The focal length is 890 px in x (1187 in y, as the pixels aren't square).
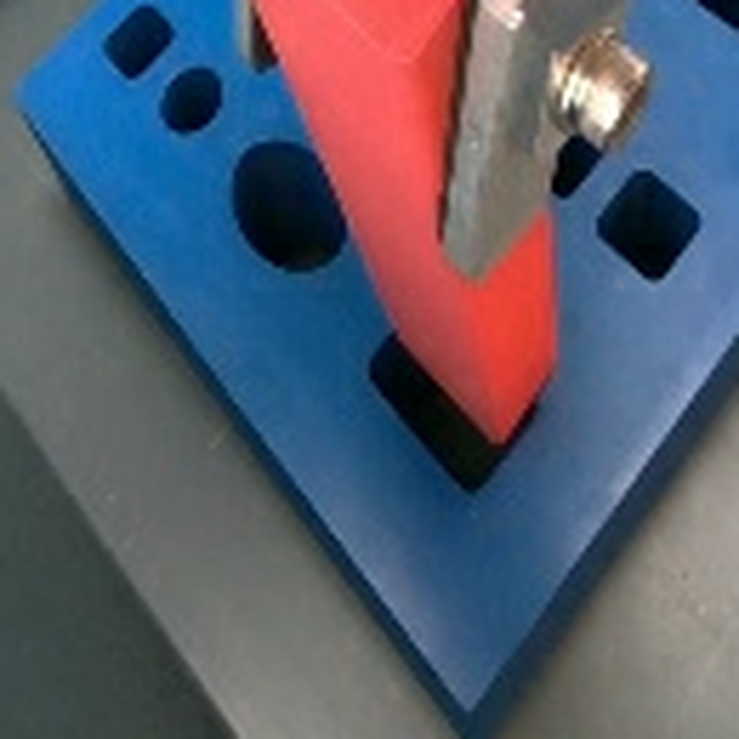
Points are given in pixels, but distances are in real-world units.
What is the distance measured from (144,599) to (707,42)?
225mm

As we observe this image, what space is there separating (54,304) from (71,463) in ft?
0.174

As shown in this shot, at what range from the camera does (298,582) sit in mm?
290

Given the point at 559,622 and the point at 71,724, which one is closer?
the point at 71,724

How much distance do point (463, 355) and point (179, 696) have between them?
5.10 inches

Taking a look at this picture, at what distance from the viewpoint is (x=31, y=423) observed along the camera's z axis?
0.324 metres

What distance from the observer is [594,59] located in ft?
0.352

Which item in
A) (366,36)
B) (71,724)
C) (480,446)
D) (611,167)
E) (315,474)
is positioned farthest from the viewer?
(480,446)

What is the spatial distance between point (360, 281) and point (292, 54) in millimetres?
131

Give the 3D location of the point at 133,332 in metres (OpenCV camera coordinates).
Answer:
(-0.089, -0.011, 0.331)

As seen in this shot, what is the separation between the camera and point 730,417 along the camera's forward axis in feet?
0.948

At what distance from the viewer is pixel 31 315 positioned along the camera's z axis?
1.117ft

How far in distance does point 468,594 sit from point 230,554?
0.096 metres

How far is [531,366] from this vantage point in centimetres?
22.3

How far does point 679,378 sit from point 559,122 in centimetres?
14.7

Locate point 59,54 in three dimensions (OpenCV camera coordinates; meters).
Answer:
(-0.115, -0.088, 0.318)

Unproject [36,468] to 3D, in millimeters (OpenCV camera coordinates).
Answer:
(-116, 26, 306)

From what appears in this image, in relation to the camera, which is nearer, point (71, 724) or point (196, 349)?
point (71, 724)

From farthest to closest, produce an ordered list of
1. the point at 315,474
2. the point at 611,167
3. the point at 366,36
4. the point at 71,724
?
1. the point at 611,167
2. the point at 315,474
3. the point at 71,724
4. the point at 366,36

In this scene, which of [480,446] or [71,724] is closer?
[71,724]

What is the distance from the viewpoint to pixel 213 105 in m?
0.320

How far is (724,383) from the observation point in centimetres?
26.8

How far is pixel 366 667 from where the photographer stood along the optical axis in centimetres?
27.8
